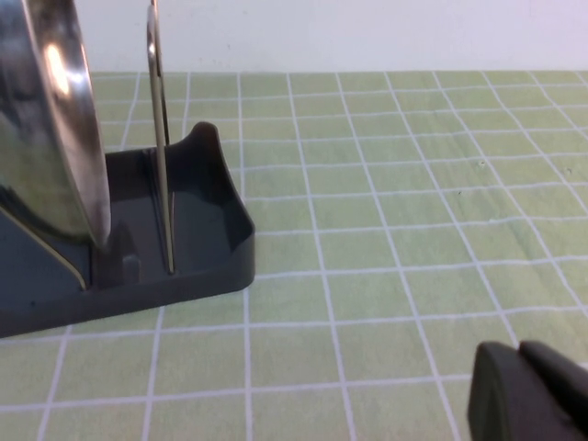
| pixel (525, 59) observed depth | 57 cm |
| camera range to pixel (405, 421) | 28 cm |
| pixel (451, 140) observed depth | 47 cm |
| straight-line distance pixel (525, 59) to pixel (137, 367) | 48 cm |
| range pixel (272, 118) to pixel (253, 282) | 19 cm |
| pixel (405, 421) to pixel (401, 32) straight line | 39 cm |
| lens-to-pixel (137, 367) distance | 30 cm |
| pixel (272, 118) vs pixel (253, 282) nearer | Pixel (253, 282) |
